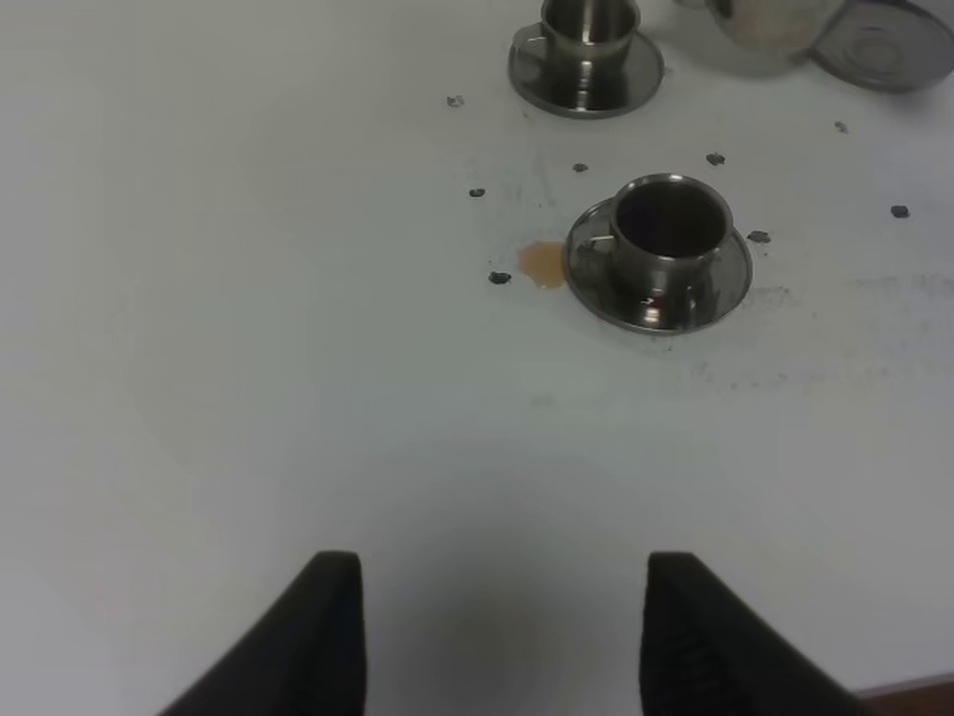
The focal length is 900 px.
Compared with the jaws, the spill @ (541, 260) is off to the right.
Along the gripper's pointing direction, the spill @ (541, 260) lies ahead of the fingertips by 13.5 inches.
